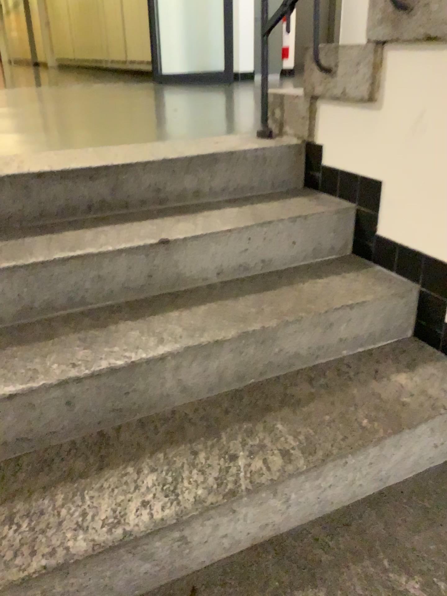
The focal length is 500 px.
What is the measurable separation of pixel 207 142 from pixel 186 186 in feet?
0.83

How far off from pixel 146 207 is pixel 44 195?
1.01ft

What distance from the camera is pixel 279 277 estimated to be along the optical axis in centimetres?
150

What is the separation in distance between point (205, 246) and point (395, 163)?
585 millimetres

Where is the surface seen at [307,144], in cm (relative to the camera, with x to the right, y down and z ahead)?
(30, -52, 176)

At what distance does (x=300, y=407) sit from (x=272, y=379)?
13cm

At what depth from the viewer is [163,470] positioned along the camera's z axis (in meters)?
1.02

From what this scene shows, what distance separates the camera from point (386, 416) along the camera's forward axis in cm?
115

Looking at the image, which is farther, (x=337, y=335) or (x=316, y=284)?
(x=316, y=284)

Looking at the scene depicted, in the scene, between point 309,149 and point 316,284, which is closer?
point 316,284

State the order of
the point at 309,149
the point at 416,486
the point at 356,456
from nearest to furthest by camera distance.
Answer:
the point at 356,456 < the point at 416,486 < the point at 309,149

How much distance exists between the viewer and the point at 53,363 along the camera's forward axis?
1093 millimetres

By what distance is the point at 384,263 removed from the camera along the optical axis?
4.97ft

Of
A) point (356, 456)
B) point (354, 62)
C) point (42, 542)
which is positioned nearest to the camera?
point (42, 542)

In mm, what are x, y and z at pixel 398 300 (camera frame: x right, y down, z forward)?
(500, 25, 1419)

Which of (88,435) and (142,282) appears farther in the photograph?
(142,282)

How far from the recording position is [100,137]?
1.95m

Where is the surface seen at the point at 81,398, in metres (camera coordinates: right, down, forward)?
(-0.31, 0.23, 1.09)

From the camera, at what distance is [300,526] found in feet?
3.53

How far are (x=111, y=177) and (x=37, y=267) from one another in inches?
17.3

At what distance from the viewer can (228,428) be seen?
44.5 inches

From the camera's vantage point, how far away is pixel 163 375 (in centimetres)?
116

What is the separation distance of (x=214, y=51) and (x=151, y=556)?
452 centimetres
